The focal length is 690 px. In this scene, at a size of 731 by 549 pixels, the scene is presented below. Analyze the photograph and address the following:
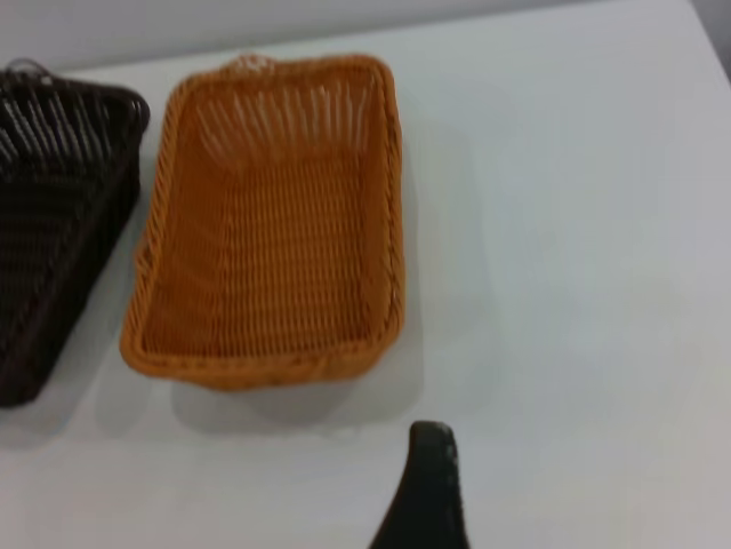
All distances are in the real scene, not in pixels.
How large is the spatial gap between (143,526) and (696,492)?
37.6 centimetres

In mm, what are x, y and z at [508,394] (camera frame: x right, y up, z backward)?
(110, -83, -511)

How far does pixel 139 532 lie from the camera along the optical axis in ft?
1.620

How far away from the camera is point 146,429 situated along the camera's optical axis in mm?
537

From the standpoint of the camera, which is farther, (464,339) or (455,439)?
(464,339)

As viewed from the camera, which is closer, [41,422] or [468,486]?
[468,486]

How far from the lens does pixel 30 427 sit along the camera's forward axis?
0.552 meters

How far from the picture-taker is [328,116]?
641 mm

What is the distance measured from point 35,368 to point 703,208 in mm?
550

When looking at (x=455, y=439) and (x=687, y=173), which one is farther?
(x=687, y=173)

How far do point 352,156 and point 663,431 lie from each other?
353 millimetres

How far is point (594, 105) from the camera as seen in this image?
2.158 feet

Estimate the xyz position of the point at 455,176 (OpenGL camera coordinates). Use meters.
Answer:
(0.087, 0.095, -0.634)

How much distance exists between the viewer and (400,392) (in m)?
0.524

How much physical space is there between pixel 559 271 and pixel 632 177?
0.387ft

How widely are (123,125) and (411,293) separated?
0.308 metres

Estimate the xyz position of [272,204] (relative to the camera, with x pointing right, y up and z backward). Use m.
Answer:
(-0.080, 0.070, -0.636)

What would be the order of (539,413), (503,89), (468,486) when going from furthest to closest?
(503,89)
(539,413)
(468,486)

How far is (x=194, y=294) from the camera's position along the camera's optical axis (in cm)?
55.9

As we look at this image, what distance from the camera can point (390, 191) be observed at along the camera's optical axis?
0.521 meters

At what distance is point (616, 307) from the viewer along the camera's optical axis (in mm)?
539

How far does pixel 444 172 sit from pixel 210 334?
25.7 centimetres

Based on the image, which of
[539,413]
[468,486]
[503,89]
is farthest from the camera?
[503,89]
